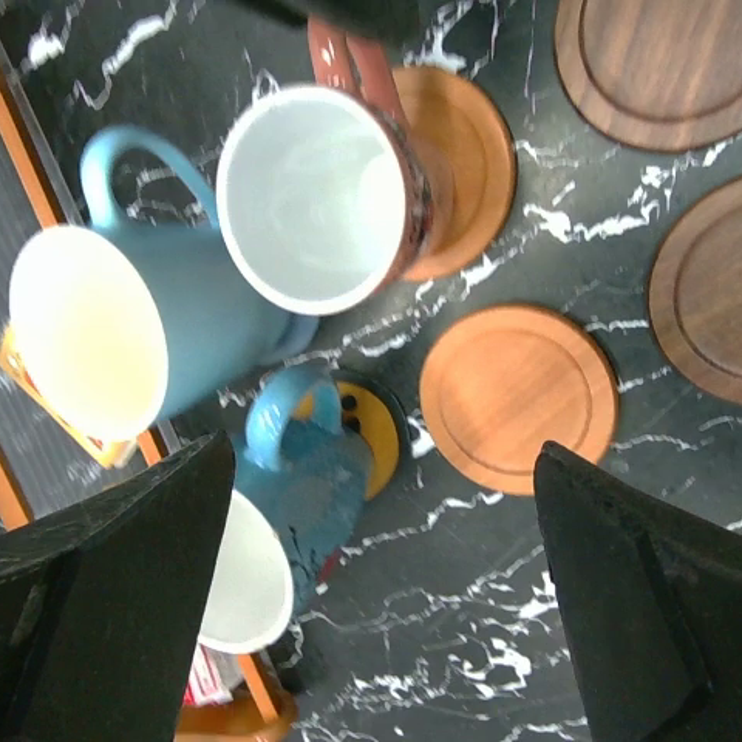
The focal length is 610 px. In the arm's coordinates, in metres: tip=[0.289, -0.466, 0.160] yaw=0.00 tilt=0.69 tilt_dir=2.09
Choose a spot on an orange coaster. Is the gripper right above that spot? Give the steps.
Orange coaster: at (513, 379)
Where the gripper would land: (502, 339)
Gap right in the image ≈ 0.006 m
Gap up in the image ≈ -0.017 m
Image right, in the arm's axes = (cos(yaw), sin(yaw)) = (cos(0.00), sin(0.00)) = (1.000, 0.000)
Image up, in the arm's axes = (-sin(yaw), cos(yaw)) = (0.000, 1.000)
Move = gap right * image right + gap up * image up = 0.006 * (1.000, 0.000) + (-0.017) * (0.000, 1.000) = (0.006, -0.017) m
Goal = tip + move = (0.289, -0.466) + (0.006, -0.017) = (0.295, -0.483) m
Length of the move = sqrt(0.006^2 + (-0.017)^2) = 0.018 m
Lined up (within 0.02 m)? 0.018 < 0.02, so yes
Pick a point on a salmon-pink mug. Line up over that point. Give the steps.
Salmon-pink mug: at (334, 200)
Where the gripper would land: (502, 339)
Gap right in the image ≈ -0.057 m
Gap up in the image ≈ 0.059 m
Image right, in the arm's axes = (cos(yaw), sin(yaw)) = (cos(0.00), sin(0.00)) = (1.000, 0.000)
Image up, in the arm's axes = (-sin(yaw), cos(yaw)) = (0.000, 1.000)
Move = gap right * image right + gap up * image up = -0.057 * (1.000, 0.000) + 0.059 * (0.000, 1.000) = (-0.057, 0.059) m
Goal = tip + move = (0.289, -0.466) + (-0.057, 0.059) = (0.232, -0.407) m
Length of the move = sqrt((-0.057)^2 + 0.059^2) = 0.082 m
Lined up to begin with (within 0.02 m)? 0.082 >= 0.02, so no
